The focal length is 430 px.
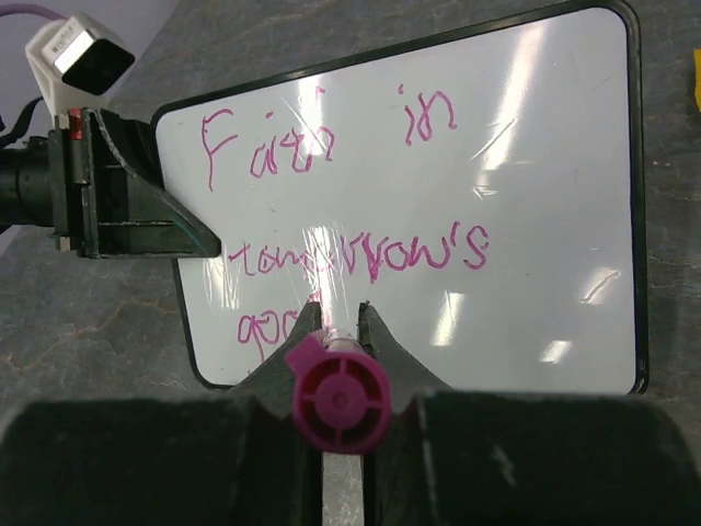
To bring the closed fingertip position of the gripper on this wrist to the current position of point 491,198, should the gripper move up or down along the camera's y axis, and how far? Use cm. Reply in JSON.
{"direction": "up", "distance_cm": 5.2}

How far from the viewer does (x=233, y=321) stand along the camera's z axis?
11.75 inches

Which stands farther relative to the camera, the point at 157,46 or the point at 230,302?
the point at 157,46

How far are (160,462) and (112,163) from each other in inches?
12.01

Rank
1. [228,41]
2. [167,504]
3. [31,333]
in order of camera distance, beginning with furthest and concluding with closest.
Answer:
[228,41] → [31,333] → [167,504]

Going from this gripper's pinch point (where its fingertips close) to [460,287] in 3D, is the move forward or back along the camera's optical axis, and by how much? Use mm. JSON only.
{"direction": "forward", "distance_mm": 93}

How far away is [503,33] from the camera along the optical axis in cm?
21.3

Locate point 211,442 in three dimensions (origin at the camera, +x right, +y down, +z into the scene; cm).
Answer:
(-1.1, 1.4, 3.3)

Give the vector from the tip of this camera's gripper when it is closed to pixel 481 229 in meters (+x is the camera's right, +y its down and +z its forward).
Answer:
(0.074, -0.037, 0.082)

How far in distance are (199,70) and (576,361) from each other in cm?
58.1

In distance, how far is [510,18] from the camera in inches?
8.37

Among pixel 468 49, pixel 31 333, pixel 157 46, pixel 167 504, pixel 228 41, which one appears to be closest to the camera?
pixel 167 504

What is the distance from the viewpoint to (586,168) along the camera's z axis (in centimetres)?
20.4

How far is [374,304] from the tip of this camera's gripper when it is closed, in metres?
0.12

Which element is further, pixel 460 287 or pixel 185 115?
pixel 185 115

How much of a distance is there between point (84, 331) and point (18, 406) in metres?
0.10

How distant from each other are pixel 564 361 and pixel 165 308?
35.2 centimetres

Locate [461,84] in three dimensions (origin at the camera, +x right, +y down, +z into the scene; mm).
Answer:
(59, -93, 221)

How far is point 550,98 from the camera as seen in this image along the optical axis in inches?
8.06

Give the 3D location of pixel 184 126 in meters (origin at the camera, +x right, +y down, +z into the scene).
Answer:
(-0.109, -0.091, 0.284)

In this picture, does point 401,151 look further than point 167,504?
Yes

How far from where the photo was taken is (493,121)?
218 millimetres

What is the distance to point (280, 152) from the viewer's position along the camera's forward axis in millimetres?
268

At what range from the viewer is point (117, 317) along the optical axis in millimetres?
440

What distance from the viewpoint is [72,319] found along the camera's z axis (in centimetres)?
46.6

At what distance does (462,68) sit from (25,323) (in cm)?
54.2

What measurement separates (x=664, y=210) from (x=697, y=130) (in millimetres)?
69
